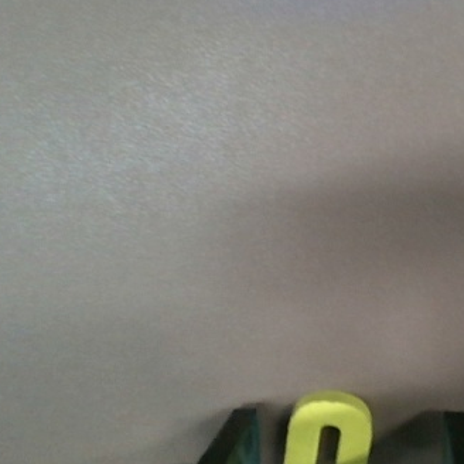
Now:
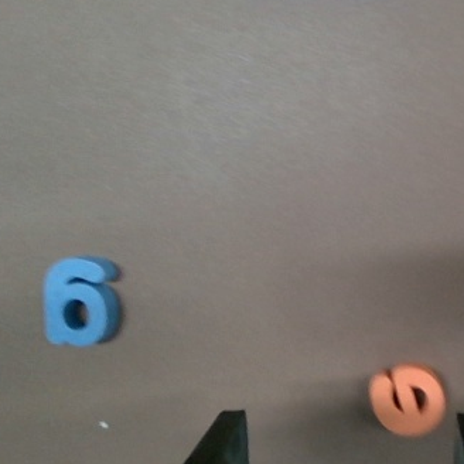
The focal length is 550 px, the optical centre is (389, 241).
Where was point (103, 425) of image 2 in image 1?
out of view
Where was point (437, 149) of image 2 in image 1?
[122, 437]
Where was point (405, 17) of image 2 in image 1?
[46, 291]
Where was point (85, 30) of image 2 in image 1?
out of view
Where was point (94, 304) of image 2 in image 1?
out of view
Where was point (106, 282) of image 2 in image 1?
out of view
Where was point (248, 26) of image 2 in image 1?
out of view
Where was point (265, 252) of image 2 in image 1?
out of view
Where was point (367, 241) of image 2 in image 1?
out of view
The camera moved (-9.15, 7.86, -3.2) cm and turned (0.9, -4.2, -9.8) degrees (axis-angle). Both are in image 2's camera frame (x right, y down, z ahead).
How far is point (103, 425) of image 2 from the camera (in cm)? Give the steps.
In image 1: out of view, so can't triangulate
Depth ~ 21.2 cm
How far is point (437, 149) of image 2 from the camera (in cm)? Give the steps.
In image 1: (122, 437)
Lens distortion: small
With the camera's turn undone = (122, 437) rotated by (-0.9, 4.2, 9.8) degrees = (140, 396)
Disparity in x = 140 - 437 = -297 px
Pixels from centre = 140 - 389 = -249 px
Depth = (focal length * move right - pixels from centre * move ahead) / disparity = (550 * (-9.15) - (-249) * (-3.2)) / (-297) = (-5032.5 - 796.8) / (-297) = -5829.3 / (-297) = 19.6 cm
